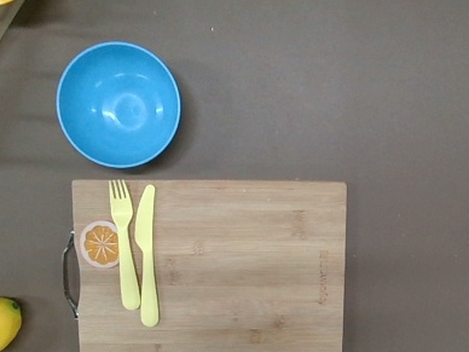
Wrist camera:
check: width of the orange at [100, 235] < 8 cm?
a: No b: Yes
b

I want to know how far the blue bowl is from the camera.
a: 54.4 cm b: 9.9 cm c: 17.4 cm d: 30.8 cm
a

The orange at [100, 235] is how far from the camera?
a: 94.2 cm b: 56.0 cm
b

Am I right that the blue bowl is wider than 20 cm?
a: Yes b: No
b

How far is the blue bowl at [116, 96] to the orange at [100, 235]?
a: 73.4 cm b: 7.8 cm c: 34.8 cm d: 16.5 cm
d

